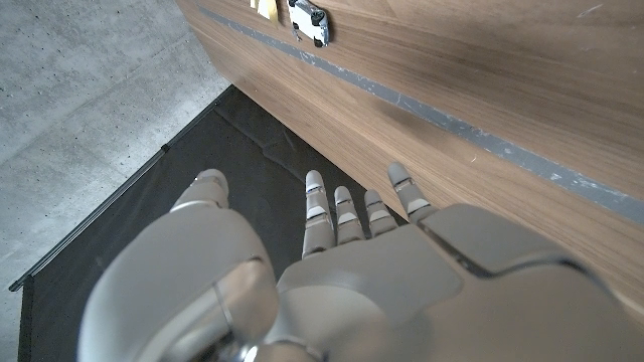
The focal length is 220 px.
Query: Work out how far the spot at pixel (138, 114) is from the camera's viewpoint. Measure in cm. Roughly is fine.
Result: 80 cm
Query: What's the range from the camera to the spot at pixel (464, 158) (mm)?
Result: 244 mm
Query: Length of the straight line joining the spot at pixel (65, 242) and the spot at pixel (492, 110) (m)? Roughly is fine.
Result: 1.17 m
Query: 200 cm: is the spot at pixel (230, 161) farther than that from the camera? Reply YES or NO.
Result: NO
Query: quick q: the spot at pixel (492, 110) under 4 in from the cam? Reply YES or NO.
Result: NO
